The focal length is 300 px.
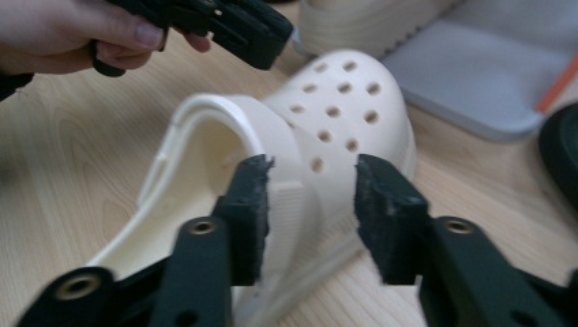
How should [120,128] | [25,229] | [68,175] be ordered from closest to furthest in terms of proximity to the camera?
[25,229]
[68,175]
[120,128]

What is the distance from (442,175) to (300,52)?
19.4 cm

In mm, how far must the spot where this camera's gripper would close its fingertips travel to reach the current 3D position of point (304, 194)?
24

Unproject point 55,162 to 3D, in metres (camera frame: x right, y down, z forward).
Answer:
(-0.228, 0.000, 0.287)

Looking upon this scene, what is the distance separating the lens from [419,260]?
76mm

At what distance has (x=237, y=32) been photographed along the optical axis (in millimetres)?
172

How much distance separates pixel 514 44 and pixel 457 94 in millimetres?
83

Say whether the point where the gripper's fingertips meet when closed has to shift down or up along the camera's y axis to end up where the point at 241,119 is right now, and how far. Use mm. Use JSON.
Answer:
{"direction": "up", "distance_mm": 27}

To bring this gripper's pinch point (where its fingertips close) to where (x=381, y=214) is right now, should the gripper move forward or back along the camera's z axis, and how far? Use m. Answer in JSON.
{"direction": "back", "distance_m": 0.033}

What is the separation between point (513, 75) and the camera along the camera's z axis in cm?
23.4

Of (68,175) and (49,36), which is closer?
(49,36)

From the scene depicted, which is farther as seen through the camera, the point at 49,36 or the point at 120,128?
the point at 120,128

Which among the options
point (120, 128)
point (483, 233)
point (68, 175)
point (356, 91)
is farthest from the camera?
point (120, 128)

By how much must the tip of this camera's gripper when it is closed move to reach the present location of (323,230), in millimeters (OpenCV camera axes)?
(10, 29, 43)

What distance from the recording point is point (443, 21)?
11.63 inches

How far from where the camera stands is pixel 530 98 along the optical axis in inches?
8.54

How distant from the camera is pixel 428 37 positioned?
28.4 cm

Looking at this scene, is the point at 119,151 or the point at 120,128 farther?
the point at 120,128

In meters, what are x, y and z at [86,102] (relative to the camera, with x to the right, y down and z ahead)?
(-0.231, -0.069, 0.337)

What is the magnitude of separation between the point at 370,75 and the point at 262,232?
137 mm

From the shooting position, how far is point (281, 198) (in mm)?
109

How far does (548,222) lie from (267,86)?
0.792 feet

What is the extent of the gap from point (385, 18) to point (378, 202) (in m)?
0.215

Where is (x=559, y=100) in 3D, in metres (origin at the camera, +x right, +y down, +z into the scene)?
(0.209, -0.049, 0.227)

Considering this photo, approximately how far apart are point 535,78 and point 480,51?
0.164ft

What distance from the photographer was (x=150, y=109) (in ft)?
1.012

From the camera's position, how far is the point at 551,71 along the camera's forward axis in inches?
9.05
